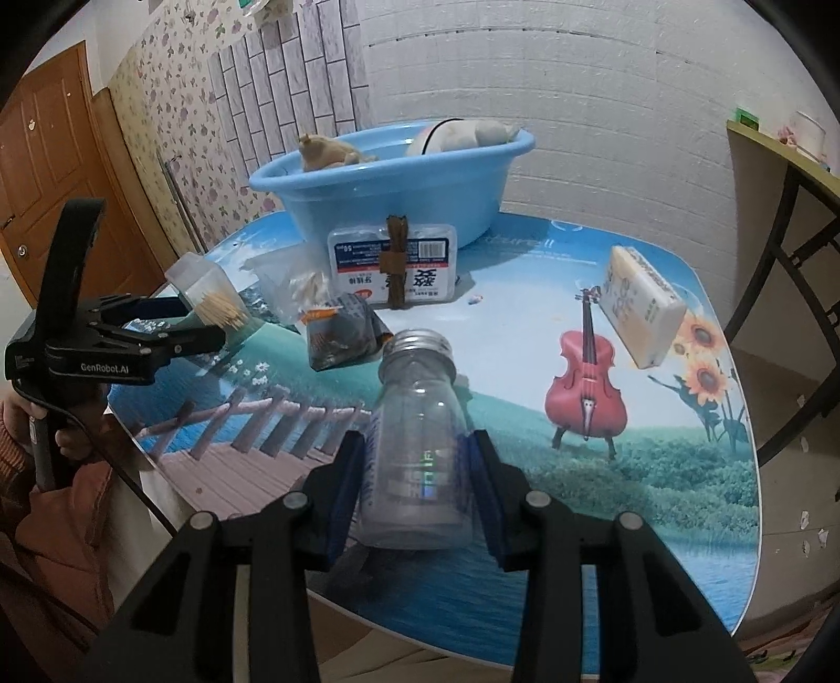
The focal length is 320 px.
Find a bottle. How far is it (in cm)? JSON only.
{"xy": [415, 499], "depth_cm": 9.4}
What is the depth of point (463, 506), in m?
0.10
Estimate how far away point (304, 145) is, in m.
0.17
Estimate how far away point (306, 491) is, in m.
0.08
